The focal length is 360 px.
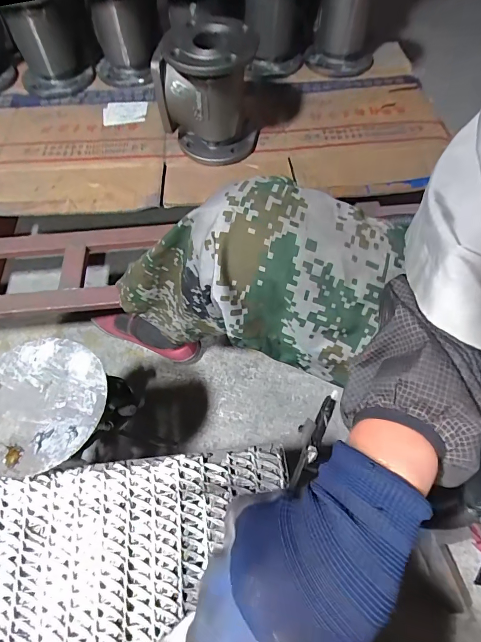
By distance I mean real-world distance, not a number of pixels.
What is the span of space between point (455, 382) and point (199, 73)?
2.125 ft

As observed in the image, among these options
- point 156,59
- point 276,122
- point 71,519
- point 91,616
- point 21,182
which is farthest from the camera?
point 276,122

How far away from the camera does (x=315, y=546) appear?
186 mm

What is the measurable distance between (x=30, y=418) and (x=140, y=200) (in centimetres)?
47.5

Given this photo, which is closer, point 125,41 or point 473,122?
point 473,122

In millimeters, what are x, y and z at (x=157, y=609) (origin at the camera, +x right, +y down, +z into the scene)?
(-88, 304, 377)

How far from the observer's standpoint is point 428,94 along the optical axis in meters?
0.839

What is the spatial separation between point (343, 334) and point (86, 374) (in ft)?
1.040

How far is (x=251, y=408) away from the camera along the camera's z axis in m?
0.676

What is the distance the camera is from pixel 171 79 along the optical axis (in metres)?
0.653

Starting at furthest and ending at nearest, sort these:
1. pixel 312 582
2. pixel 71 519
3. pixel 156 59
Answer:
1. pixel 156 59
2. pixel 71 519
3. pixel 312 582

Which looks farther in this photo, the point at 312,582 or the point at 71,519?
the point at 71,519

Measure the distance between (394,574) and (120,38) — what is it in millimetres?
1070

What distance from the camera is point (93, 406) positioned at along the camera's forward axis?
0.431 metres

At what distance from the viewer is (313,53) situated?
86.2 cm

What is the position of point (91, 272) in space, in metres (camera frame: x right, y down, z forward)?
(-0.332, -0.107, 0.795)

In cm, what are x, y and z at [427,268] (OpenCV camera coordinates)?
(13.3, -3.7, 25.4)

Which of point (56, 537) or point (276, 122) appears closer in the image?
point (56, 537)

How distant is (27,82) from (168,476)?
0.965 meters

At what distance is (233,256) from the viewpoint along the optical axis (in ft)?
1.005

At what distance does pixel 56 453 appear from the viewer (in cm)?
40.3

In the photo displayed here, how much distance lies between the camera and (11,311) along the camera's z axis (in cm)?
61.2

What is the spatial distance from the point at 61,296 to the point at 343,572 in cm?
59.7
